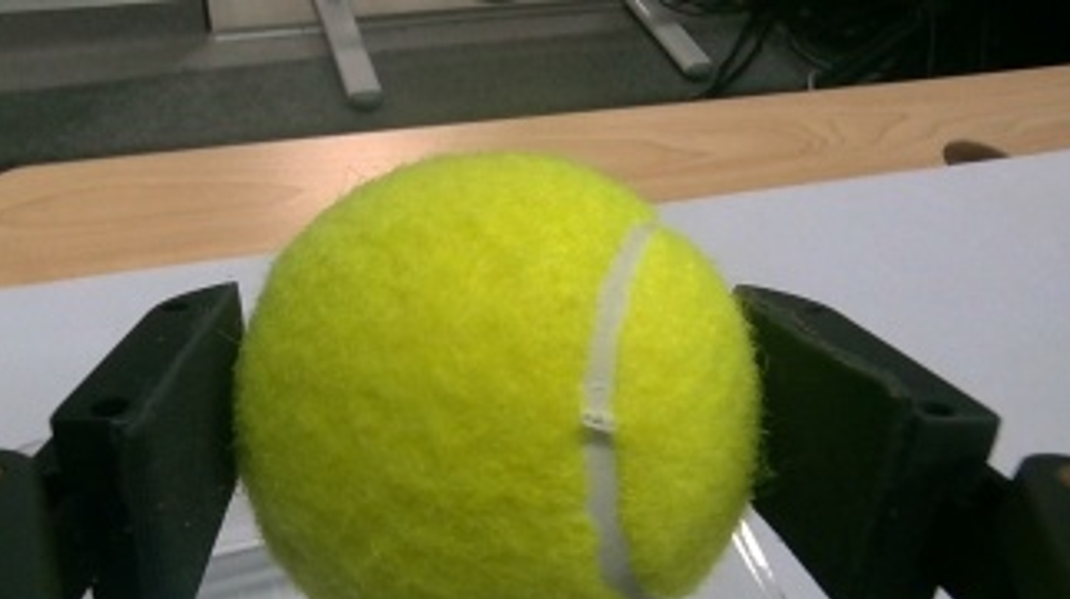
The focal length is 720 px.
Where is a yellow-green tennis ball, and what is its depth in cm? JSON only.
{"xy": [498, 412], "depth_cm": 7.6}
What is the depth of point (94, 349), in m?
0.26
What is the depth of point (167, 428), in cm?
8.0
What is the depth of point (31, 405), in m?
0.24
